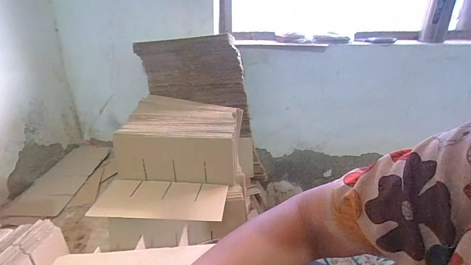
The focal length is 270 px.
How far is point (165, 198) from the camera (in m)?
0.660
